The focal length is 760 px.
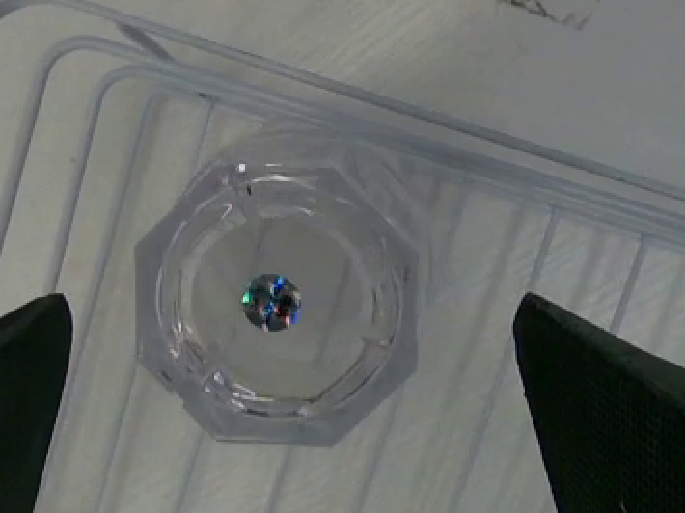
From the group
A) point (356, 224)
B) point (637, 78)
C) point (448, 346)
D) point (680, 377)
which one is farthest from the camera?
point (448, 346)

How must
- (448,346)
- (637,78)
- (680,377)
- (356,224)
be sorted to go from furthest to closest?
(448,346) > (637,78) > (356,224) > (680,377)

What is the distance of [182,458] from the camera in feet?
0.970

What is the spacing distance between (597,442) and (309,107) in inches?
7.13

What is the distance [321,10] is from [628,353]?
185 mm

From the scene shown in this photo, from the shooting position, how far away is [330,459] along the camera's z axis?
0.959ft

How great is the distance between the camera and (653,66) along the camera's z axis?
0.845 feet

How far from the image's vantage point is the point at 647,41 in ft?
0.840

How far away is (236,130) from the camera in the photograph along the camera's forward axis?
26.9 centimetres

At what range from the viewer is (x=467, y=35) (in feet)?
0.847

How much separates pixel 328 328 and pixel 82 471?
0.576ft

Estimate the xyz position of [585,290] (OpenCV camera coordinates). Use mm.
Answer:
(85, 11, 274)

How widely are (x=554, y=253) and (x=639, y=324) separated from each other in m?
0.039

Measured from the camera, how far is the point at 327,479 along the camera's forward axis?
0.294m

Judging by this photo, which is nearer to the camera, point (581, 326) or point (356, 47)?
point (581, 326)

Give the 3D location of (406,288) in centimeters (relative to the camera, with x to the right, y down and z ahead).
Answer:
(1.4, 0.7, 16.7)

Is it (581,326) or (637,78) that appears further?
(637,78)

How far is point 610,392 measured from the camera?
10.5 centimetres

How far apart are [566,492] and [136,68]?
208 mm

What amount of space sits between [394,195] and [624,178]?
7.8 cm

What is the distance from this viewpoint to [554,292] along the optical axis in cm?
27.5

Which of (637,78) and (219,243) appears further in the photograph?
(637,78)

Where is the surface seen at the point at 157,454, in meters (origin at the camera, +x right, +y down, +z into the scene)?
(-0.072, 0.076, 0.296)
